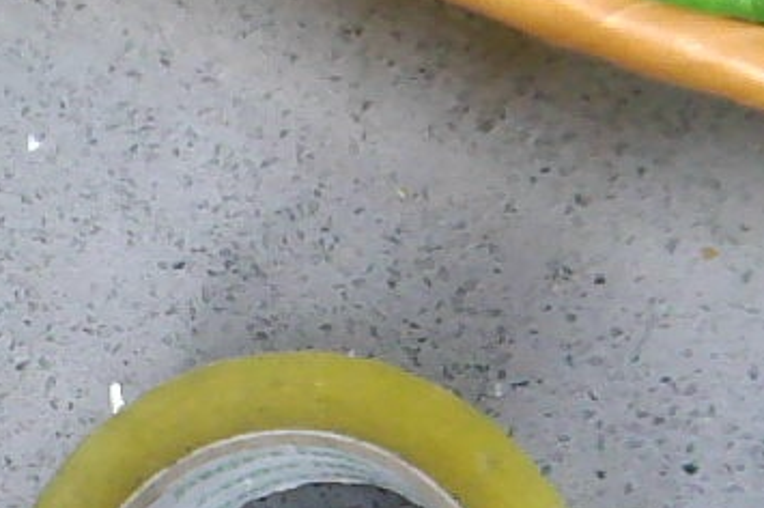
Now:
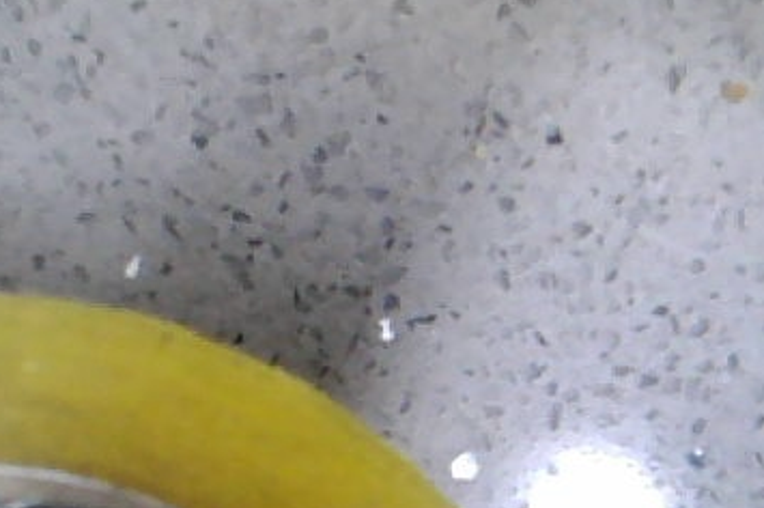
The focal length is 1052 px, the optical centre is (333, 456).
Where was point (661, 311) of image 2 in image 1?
[665, 379]
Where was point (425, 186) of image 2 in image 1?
[521, 308]
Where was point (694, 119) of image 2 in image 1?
[683, 269]
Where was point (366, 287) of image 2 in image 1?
[487, 365]
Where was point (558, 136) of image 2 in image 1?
[602, 279]
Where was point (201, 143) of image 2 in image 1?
[392, 285]
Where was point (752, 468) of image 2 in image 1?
[724, 473]
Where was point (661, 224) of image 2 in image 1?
[665, 329]
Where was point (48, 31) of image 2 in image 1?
[308, 226]
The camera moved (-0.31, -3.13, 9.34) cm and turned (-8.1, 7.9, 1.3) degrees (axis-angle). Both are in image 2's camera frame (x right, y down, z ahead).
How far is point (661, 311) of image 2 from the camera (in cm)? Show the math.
In image 1: (665, 379)
Lens distortion: small
Without the rotation = (665, 379) rotated by (8.1, -7.9, -1.3) degrees = (513, 226)
Parallax in x = 513 - 661 = -148 px
Pixels from centre = 513 - 333 = 180 px
Depth = (focal length * move right - pixels from centre * move ahead) / parallax = (1052 * (-0.31) - 180 * 9.34) / (-148) = (-326.12 - 1681.2) / (-148) = -2007.32 / (-148) = 13.6 cm
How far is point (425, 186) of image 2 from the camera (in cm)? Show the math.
In image 1: (521, 308)
Lens distortion: small
Without the rotation = (521, 308) rotated by (8.1, -7.9, -1.3) degrees = (372, 153)
Parallax in x = 372 - 425 = -53 px
Pixels from centre = 372 - 333 = 39 px
Depth = (focal length * move right - pixels from centre * move ahead) / parallax = (1052 * (-0.31) - 39 * 9.34) / (-53) = (-326.12 - 364.26) / (-53) = -690.38 / (-53) = 13.0 cm
